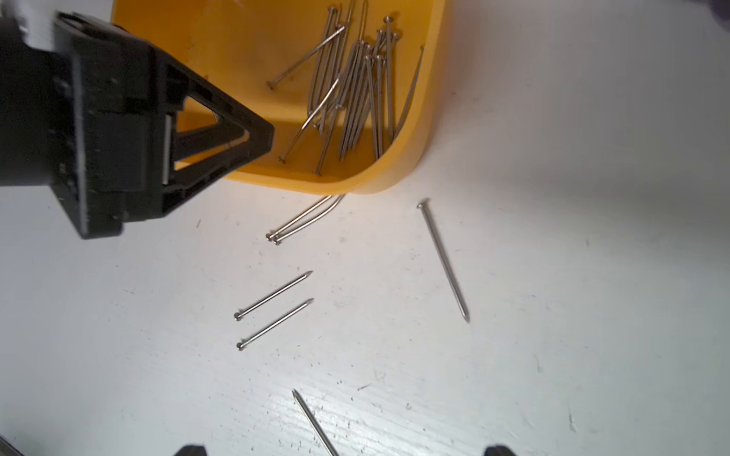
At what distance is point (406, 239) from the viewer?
23.9cm

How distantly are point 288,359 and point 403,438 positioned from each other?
0.315 ft

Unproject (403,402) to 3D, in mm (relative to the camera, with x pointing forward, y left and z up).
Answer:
(229, -25, -106)

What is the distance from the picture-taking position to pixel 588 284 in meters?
0.202

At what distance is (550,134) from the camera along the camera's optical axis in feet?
0.709

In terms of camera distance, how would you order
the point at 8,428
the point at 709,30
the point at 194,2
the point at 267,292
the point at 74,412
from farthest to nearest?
the point at 8,428
the point at 74,412
the point at 194,2
the point at 267,292
the point at 709,30

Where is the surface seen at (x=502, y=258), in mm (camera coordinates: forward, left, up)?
(218, -80, -18)

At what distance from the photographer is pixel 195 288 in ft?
0.975

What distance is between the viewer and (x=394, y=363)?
0.234 meters

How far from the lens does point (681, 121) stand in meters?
0.196

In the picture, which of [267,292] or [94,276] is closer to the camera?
[267,292]

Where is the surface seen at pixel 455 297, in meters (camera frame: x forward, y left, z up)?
(0.225, -0.055, -0.041)

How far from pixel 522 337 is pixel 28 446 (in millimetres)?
522

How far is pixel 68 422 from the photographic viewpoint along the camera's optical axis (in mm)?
343

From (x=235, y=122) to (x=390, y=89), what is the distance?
0.363ft

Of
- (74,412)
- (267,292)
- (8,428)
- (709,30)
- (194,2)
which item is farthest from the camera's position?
(8,428)

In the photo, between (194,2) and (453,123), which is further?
(194,2)

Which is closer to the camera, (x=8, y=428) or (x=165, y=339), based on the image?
(x=165, y=339)

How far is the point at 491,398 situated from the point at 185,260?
258mm

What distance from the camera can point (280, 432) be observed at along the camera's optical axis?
0.257 metres

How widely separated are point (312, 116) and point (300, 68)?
0.038 m

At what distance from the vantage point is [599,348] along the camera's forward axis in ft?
0.648

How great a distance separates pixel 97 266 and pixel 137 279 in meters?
0.060
